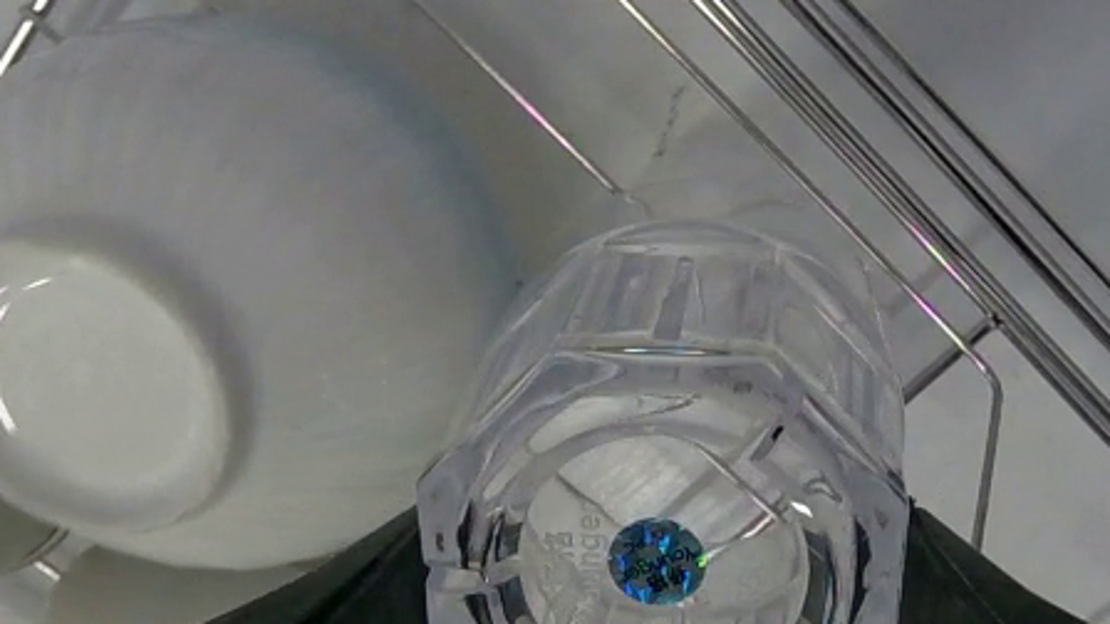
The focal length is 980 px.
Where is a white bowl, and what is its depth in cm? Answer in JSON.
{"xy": [206, 276], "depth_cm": 16.3}
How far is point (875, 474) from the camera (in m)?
0.12
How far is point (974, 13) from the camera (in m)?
0.21
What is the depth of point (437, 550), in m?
0.13
